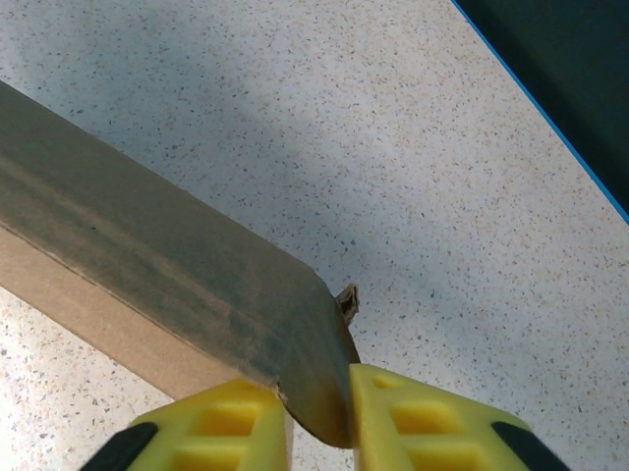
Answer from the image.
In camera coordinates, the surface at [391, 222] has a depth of 0.332 m.
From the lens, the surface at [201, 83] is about 0.349 m away.
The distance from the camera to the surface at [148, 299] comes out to 0.080 m.
